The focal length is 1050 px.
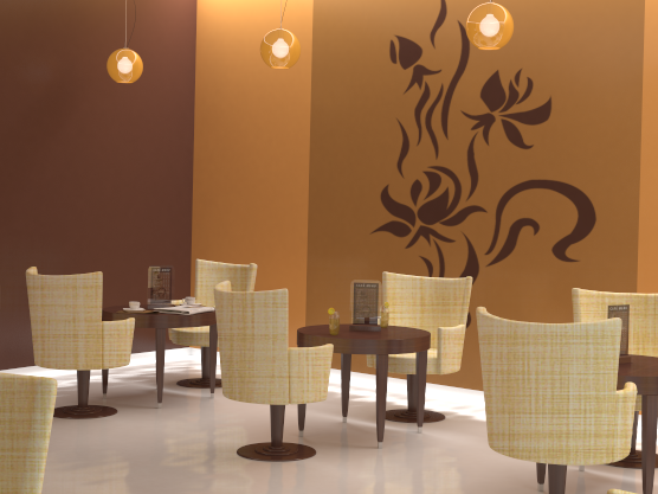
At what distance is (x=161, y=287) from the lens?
8.11 m

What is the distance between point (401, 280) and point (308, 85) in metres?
2.28

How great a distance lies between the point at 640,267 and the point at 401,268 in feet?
6.82

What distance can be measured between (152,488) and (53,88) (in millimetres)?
4552

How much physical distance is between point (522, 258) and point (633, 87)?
1506 mm

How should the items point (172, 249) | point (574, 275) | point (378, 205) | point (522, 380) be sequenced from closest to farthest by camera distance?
point (522, 380) → point (574, 275) → point (378, 205) → point (172, 249)

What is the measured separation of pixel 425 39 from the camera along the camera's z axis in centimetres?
842

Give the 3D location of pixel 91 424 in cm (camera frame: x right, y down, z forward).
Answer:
(-158, 118, 708)

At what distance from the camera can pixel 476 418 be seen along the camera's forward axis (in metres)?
7.52

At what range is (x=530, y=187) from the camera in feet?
25.6

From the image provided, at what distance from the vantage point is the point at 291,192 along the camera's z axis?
9.40 meters

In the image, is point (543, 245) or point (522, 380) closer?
point (522, 380)

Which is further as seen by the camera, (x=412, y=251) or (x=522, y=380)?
(x=412, y=251)

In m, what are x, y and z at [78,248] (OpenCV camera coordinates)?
(-2.18, 0.01, 9.25)

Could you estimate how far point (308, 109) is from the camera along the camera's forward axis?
9255 millimetres

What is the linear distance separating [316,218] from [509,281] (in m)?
2.02

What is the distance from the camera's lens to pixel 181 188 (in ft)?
33.3

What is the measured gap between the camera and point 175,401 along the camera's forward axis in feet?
26.2

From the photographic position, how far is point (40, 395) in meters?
2.70

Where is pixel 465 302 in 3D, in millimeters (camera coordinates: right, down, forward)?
(979, 397, 7492)

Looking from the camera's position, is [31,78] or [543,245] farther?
[31,78]

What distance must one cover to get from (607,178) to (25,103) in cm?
474

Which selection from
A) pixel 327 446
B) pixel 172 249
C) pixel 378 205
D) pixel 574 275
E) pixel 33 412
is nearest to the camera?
pixel 33 412
